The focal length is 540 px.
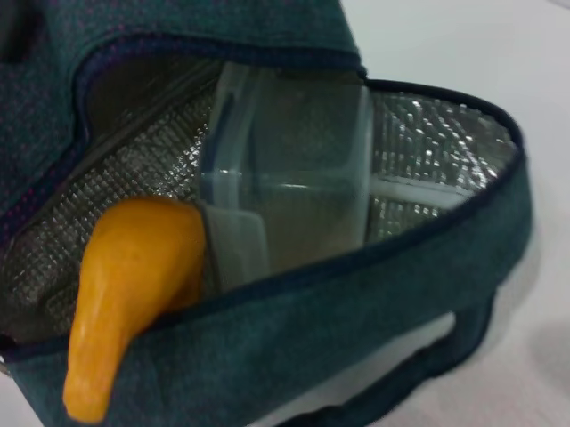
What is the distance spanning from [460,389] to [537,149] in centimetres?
15.7

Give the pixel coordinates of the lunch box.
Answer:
[285, 170]

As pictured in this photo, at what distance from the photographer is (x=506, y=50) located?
38.2 centimetres

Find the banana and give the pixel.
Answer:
[134, 285]

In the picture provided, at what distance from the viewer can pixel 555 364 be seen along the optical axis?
264 millimetres

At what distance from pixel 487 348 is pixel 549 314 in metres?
0.036

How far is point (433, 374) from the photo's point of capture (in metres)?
0.255

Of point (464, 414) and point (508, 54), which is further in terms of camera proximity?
point (508, 54)

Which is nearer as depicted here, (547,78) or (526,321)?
(526,321)

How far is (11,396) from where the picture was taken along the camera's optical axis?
33.5 centimetres

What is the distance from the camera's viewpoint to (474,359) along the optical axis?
27.3 centimetres

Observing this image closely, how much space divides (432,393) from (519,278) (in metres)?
0.078

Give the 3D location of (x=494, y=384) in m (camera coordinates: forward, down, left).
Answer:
(0.266, 0.083, -0.099)

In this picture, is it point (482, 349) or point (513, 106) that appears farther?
point (513, 106)

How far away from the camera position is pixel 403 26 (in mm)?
420

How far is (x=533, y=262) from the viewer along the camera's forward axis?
0.965 feet

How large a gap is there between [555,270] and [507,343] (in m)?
0.050

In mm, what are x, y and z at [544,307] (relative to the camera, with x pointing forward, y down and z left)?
(280, 47, -130)

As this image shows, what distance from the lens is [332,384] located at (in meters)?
0.275
